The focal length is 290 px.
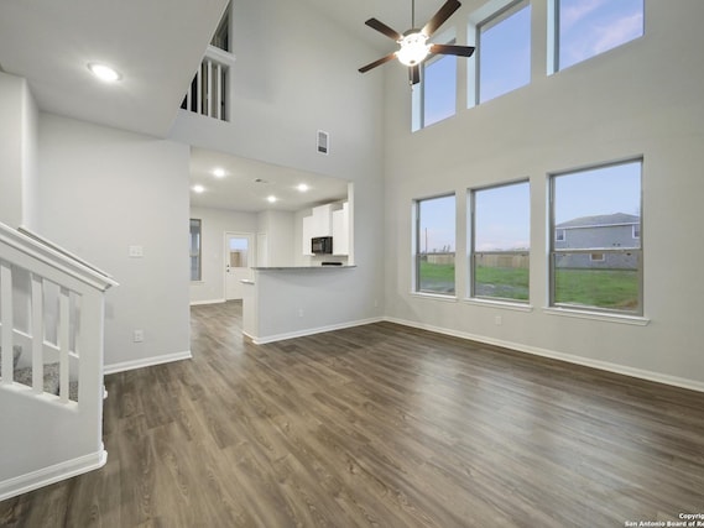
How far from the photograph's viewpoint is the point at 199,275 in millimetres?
7264

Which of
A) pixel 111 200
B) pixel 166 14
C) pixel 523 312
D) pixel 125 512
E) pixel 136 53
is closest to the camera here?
pixel 125 512

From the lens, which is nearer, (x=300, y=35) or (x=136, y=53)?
(x=136, y=53)

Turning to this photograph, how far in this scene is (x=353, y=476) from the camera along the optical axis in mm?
1617

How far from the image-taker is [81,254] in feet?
9.10

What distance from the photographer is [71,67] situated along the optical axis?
199cm

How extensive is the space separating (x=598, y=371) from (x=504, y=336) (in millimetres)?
1032

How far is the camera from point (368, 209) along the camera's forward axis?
553 centimetres

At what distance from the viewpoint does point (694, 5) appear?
2.97m

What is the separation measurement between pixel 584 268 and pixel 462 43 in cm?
378

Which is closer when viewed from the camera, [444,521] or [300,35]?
[444,521]

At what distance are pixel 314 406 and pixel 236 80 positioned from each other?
13.6 feet

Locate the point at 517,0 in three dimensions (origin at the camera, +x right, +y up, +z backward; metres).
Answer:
(2.34, 3.78, -4.31)

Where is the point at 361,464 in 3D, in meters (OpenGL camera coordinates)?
(0.05, -1.19, -1.72)

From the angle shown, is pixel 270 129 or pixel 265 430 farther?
pixel 270 129

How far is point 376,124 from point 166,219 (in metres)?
4.23

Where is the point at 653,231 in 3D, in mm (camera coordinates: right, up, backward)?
(3076, 330, -3178)

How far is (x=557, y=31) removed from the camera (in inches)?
156

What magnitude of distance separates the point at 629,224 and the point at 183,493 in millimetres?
4677

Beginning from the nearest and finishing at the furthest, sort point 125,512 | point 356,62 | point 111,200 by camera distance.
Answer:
point 125,512, point 111,200, point 356,62

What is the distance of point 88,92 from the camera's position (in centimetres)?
228

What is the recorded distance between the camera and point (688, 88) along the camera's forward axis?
9.88ft

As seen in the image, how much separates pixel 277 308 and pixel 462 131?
3.99 meters
